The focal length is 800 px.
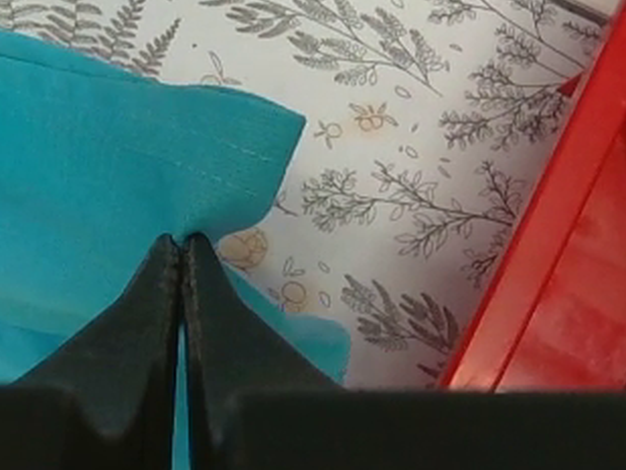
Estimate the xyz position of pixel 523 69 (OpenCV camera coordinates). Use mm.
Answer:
(80, -64, 317)

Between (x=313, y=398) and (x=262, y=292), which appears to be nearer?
(x=313, y=398)

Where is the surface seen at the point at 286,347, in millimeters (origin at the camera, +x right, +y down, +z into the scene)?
(-3, 13, 95)

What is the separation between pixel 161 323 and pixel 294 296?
0.696 ft

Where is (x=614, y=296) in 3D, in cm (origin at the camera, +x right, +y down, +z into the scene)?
(10.6, 2.1, 30.5)

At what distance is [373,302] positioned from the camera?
0.312 metres

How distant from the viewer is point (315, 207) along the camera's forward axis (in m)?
0.313

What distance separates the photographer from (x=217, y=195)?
0.171 metres

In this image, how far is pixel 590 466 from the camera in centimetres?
3.5

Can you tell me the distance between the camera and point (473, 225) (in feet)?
1.030

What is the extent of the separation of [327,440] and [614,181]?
0.968 feet

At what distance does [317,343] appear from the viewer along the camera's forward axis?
30.1 centimetres

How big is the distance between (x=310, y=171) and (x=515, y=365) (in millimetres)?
101

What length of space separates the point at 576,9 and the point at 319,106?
10.6 centimetres

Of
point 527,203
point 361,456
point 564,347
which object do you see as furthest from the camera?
point 564,347

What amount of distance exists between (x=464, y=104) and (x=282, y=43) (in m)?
0.074

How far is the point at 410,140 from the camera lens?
0.314m

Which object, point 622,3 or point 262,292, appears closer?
point 622,3

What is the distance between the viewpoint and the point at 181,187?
0.175 metres

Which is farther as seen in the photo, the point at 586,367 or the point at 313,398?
the point at 586,367

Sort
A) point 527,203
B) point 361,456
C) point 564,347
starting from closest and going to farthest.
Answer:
point 361,456 < point 527,203 < point 564,347

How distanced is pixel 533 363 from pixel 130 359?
0.784 feet

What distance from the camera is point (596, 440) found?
1.41 inches
